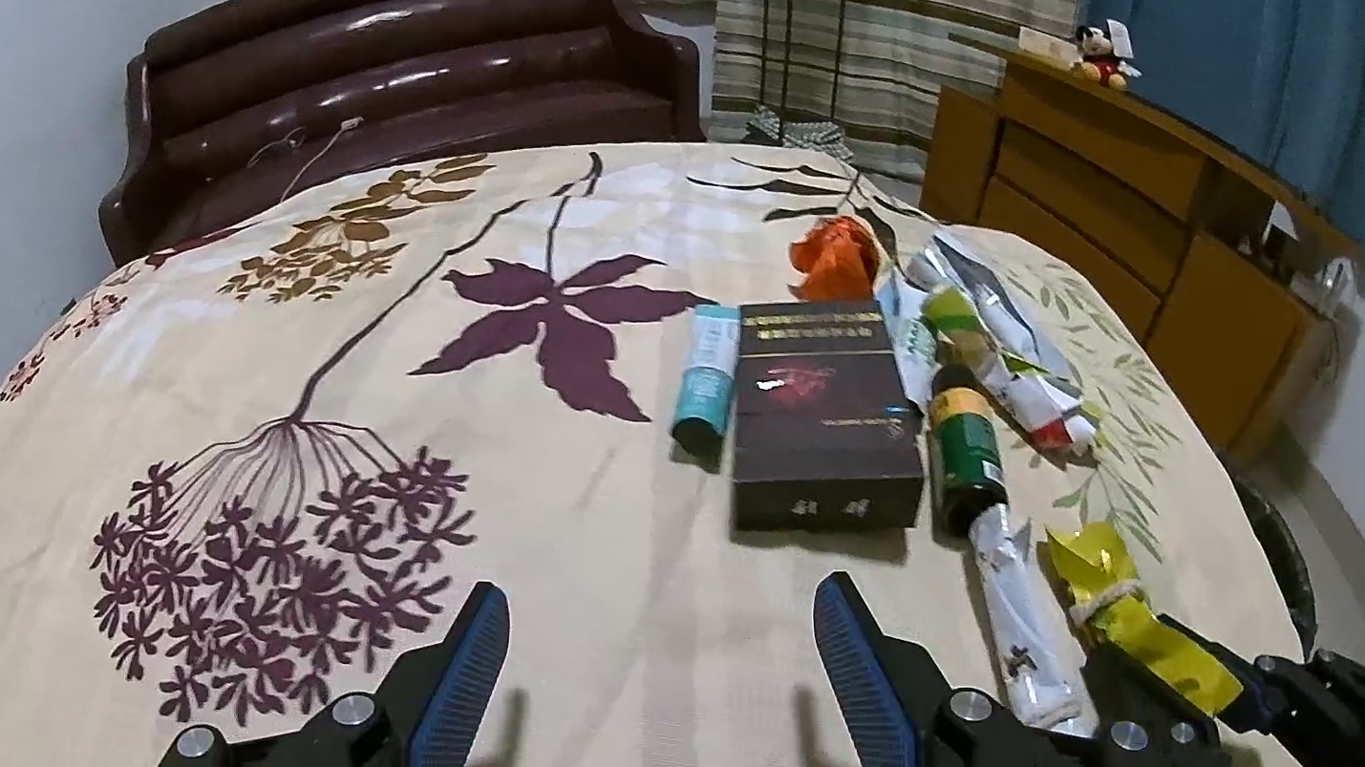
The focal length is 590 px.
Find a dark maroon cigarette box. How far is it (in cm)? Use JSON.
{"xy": [829, 456], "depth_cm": 16.4}
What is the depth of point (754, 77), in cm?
196.9
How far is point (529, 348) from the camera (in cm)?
23.9
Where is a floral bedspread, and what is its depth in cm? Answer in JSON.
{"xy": [250, 478], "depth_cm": 18.3}
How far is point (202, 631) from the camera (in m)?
0.139
